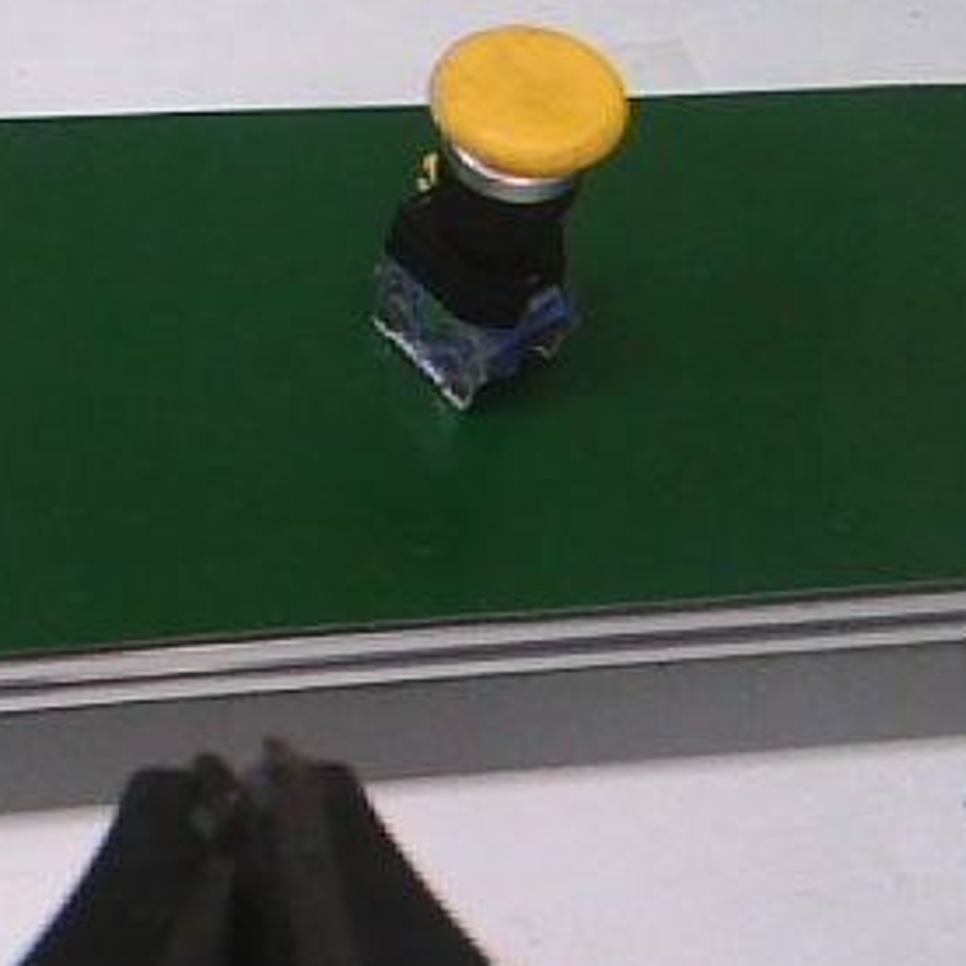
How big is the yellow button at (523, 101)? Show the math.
Real size ≈ 3.6 cm
Edges: (432, 101), (628, 101)
Size in pixels = 628 - 432 = 196 px
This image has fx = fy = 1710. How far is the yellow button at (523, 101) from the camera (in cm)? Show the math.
Distance from the camera = focal length · real size / size in pixels = 1710 · 3.6 / 196 = 31.4 cm
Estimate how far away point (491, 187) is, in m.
0.324
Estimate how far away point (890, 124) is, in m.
0.436
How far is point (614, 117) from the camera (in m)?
0.318
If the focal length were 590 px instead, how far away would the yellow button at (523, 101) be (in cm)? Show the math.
Distance from the camera = focal length · real size / size in pixels = 590 · 3.6 / 196 = 10.8 cm
